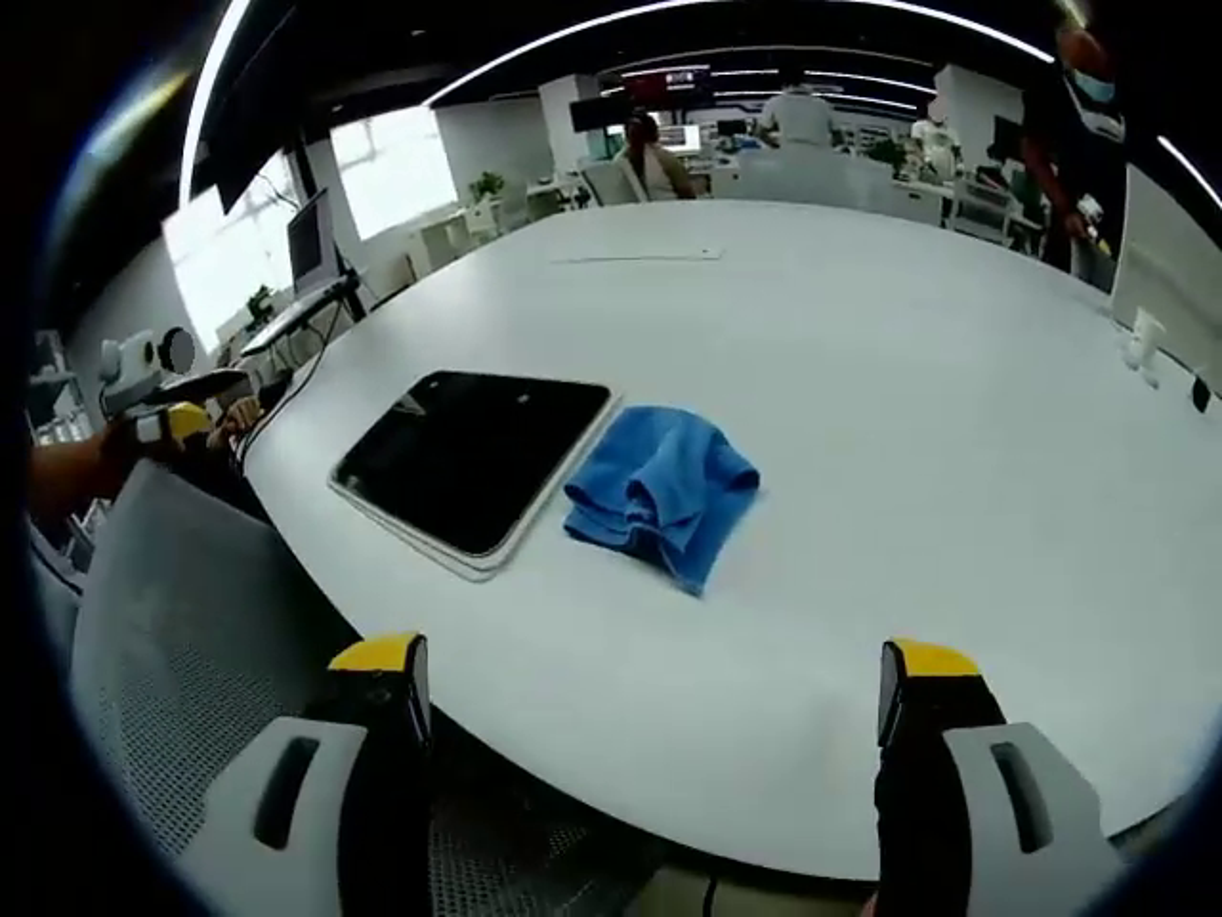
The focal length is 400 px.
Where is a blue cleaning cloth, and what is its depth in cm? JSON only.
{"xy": [659, 495], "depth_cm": 17.3}
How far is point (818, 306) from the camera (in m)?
0.372
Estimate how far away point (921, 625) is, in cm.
13.6
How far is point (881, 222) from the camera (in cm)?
69.8
